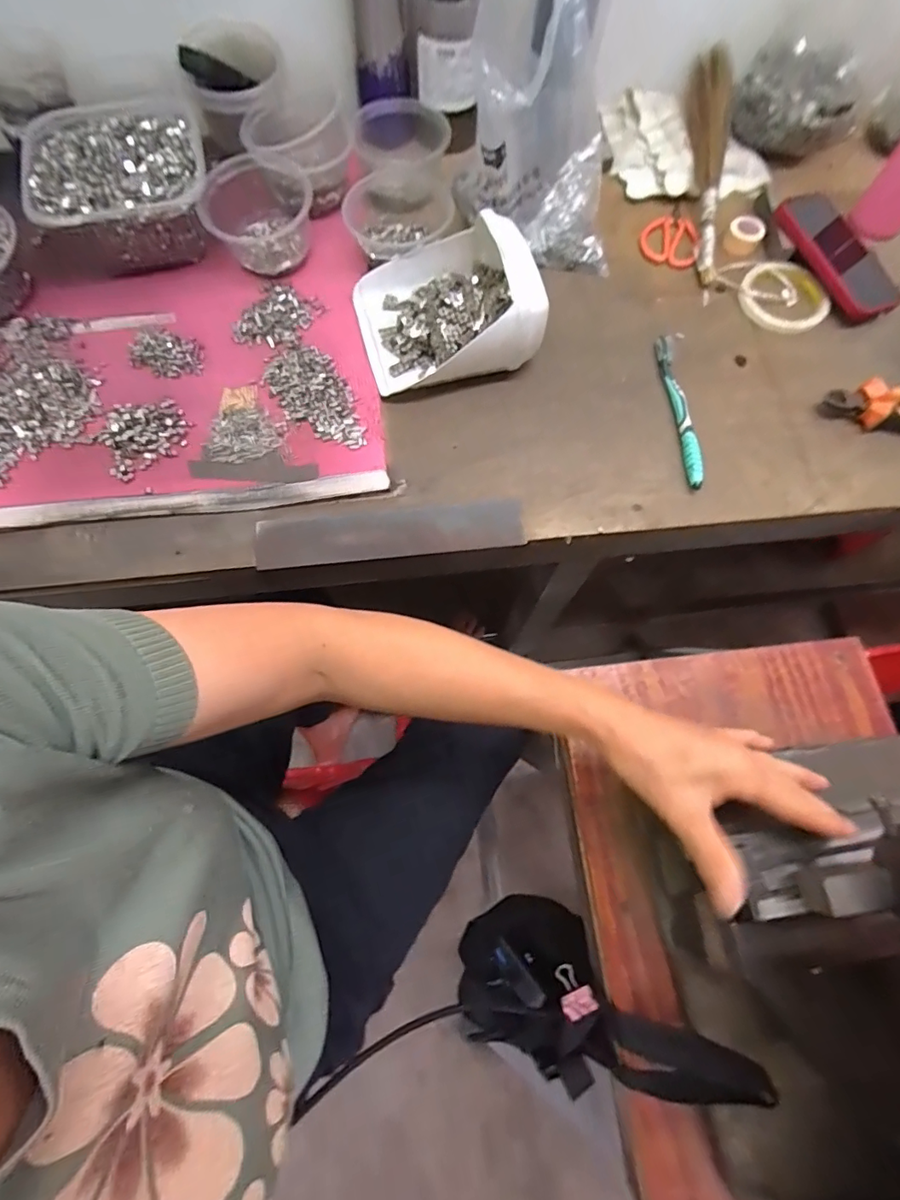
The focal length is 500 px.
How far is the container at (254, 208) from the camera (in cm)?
54.4
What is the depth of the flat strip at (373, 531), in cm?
47.2
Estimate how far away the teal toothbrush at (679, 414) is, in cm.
52.0
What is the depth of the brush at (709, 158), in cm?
59.8
